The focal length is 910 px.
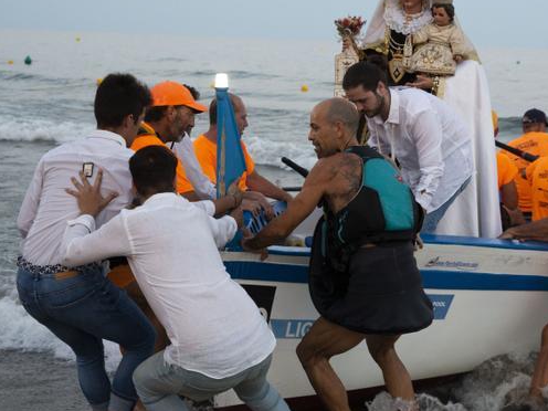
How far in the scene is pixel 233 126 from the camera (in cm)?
473

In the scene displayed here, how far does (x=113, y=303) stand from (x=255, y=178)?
6.53ft

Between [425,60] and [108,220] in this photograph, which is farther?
[425,60]

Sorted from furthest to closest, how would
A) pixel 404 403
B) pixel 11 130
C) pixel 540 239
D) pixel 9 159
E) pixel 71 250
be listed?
1. pixel 11 130
2. pixel 9 159
3. pixel 540 239
4. pixel 404 403
5. pixel 71 250

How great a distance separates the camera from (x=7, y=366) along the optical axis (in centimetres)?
680

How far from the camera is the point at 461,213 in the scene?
6.02 metres

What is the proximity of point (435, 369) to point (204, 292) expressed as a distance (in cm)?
247

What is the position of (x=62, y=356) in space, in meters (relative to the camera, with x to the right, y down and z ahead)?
(-1.58, 1.13, 7.00)

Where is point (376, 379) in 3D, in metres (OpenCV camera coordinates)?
(0.65, 1.10, 5.72)

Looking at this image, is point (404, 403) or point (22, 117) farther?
point (22, 117)

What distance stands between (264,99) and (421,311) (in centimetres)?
2704

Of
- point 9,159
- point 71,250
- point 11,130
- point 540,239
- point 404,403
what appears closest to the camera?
point 71,250

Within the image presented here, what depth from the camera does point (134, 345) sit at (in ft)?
15.3

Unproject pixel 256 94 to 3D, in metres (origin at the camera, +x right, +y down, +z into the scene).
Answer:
(-0.61, -4.02, 32.93)

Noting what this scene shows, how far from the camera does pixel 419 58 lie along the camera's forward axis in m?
6.13

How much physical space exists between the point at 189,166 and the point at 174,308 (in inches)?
64.3

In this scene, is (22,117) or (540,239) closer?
(540,239)

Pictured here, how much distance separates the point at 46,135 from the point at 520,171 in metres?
17.0

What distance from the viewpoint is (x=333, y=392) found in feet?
15.7

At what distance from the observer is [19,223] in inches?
180

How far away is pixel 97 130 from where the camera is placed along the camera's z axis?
4.60 meters

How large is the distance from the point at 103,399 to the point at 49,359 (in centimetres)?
210

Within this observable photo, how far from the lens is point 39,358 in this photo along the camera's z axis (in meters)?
6.98
